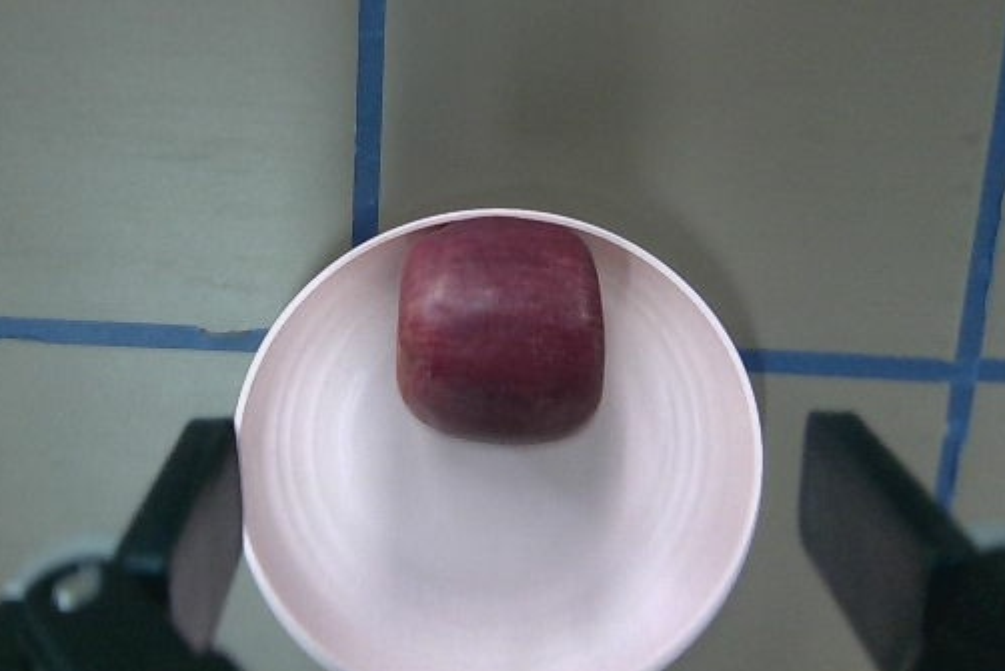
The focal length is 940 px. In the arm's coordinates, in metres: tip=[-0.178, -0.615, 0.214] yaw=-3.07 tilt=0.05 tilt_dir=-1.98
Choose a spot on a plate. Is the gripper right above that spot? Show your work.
Plate: at (437, 565)
Going straight down, the gripper lands at: (487, 271)
Error right in the image ≈ -0.018 m
Error up in the image ≈ -0.137 m
Image right, in the arm's axes = (cos(yaw), sin(yaw)) = (cos(-3.07), sin(-3.07)) = (-0.997, -0.072)
Image up, in the arm's axes = (-sin(yaw), cos(yaw)) = (0.072, -0.997)
Move = error right × image right + error up × image up = -0.018 × (-0.997, -0.072) + (-0.137) × (0.072, -0.997) = (0.008, 0.138) m
Target = tip + move = (-0.178, -0.615) + (0.008, 0.138) = (-0.170, -0.477) m
Distance to move = √(0.008² + 0.138²) = 0.138 m
Lined up (within 0.02 m)? 0.138 ≥ 0.02, so no
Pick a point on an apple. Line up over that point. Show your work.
Apple: at (499, 291)
Going straight down, the gripper lands at: (487, 271)
Error right in the image ≈ 0.004 m
Error up in the image ≈ -0.006 m
Image right, in the arm's axes = (cos(yaw), sin(yaw)) = (cos(-3.07), sin(-3.07)) = (-0.997, -0.072)
Image up, in the arm's axes = (-sin(yaw), cos(yaw)) = (0.072, -0.997)
Move = error right × image right + error up × image up = 0.004 × (-0.997, -0.072) + (-0.006) × (0.072, -0.997) = (-0.004, 0.006) m
Target = tip + move = (-0.178, -0.615) + (-0.004, 0.006) = (-0.182, -0.609) m
Distance to move = √((-0.004)² + 0.006²) = 0.007 m
Lined up before the move (within 0.02 m)? 0.007 < 0.02, so yes
